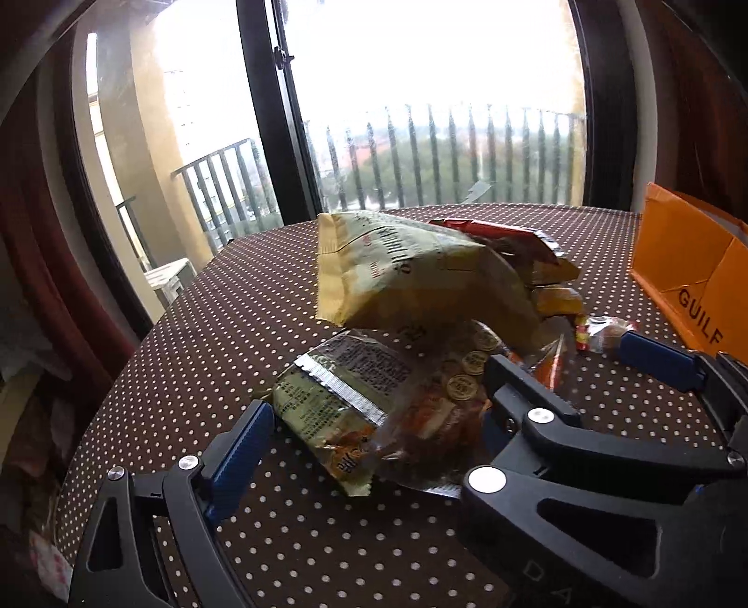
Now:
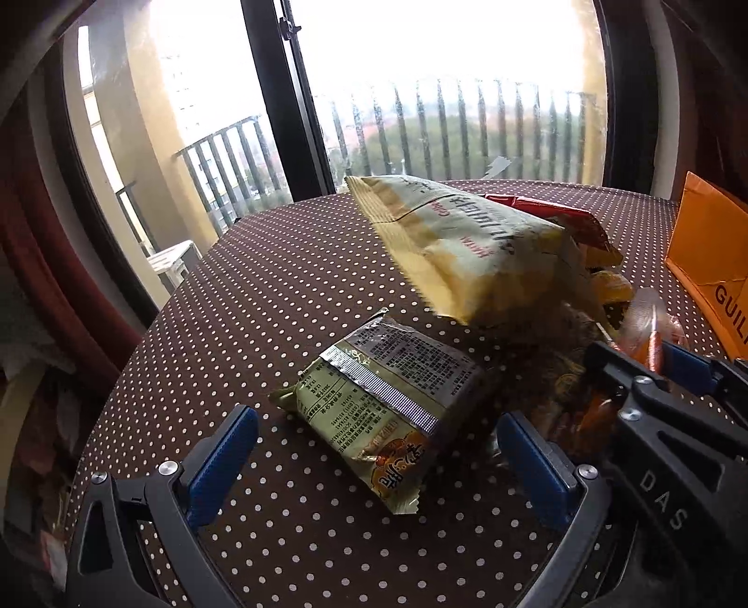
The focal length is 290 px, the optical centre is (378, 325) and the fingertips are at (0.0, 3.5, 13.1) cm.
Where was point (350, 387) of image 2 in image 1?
[318, 388]
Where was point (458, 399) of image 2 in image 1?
[406, 399]
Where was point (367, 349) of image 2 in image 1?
[334, 357]
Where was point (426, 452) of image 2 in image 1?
[377, 442]
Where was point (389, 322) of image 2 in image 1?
[355, 334]
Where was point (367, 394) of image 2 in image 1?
[331, 394]
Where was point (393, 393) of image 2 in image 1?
[353, 393]
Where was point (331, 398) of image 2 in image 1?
[301, 397]
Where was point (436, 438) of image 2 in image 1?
[386, 431]
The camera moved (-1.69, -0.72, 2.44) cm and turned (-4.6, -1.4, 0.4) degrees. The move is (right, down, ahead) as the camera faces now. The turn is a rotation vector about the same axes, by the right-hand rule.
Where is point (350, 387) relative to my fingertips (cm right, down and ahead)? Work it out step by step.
In image 1: (318, 388)
Lens distortion: too large to triangulate
Depth ≈ 13.9 cm
Right of the camera = (x - centre x) × depth / focal length = (350 - 378) × 13.9 / 290 = -1.3 cm
Down from the camera = (y - centre y) × depth / focal length = (387 - 325) × 13.9 / 290 = 3.0 cm
From the fingertips = (right, down, depth) - fingertips = (-1.3, 3.0, 13.9) - (0.0, 3.5, 13.1) = (-1.3, -0.5, 0.8) cm
Would closing now pinch that exact spot? maybe
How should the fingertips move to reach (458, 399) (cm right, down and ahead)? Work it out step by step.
In image 1: (406, 399)
Lens distortion: small
With the camera's turn undone = (406, 399) rotated by (4.6, 1.4, -0.4) degrees = (413, 375)
Shift in x = 413 - 458 = -45 px
Pixels from centre = 413 - 378 = 35 px
Depth = (focal length × move right - pixels from centre × move ahead) / shift = (290 × (-1.69) - 35 × 2.44) / (-45) = (-490.1 - 85.4) / (-45) = -575.5 / (-45) = 12.8 cm
Right of the camera ≈ 3.7 cm
Down from the camera ≈ 3.4 cm
From the fingertips = (right, down, depth) - fingertips = (3.7, 3.4, 12.8) - (0.0, 3.5, 13.1) = (3.7, -0.1, -0.3) cm
Would closing now pinch that exact spot? maybe
